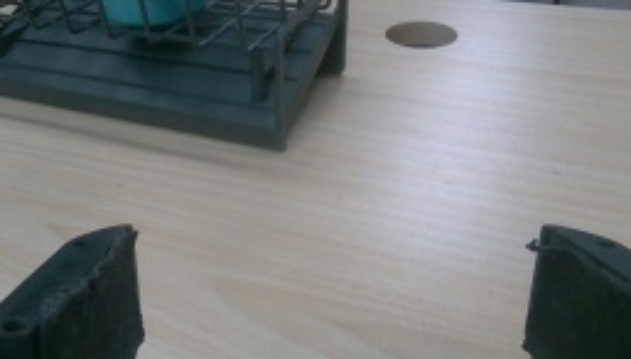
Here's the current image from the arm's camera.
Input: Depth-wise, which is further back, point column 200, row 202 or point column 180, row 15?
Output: Point column 180, row 15.
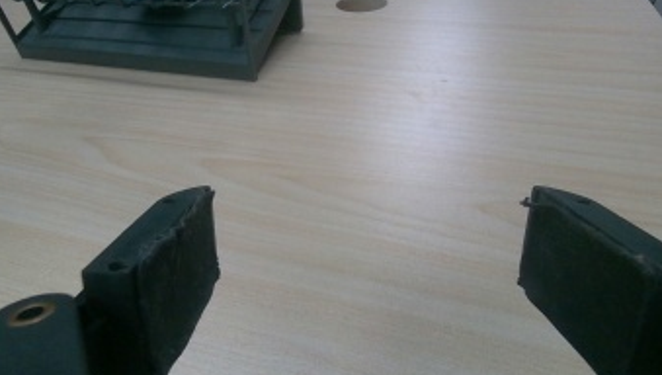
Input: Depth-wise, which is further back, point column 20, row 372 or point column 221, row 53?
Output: Point column 221, row 53.
